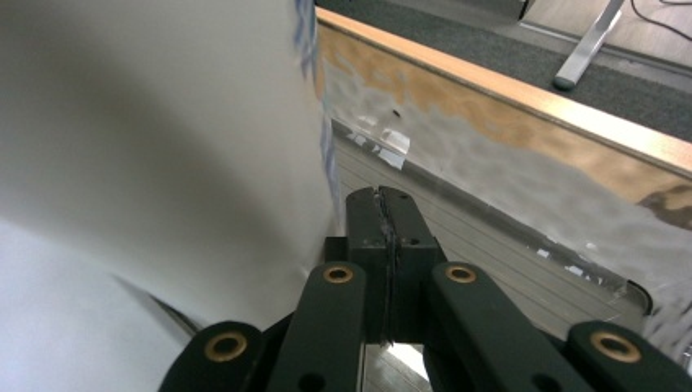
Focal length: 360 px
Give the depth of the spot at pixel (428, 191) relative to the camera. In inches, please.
Approx. 8.7 inches.
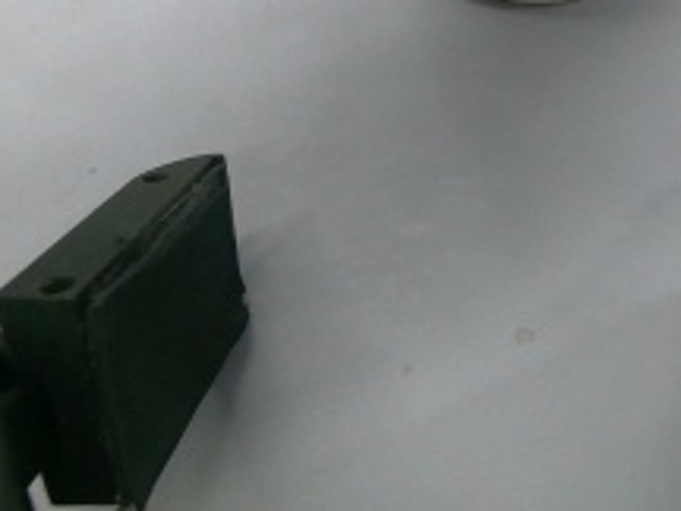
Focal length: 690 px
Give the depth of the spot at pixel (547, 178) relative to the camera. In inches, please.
Approx. 4.3 inches.
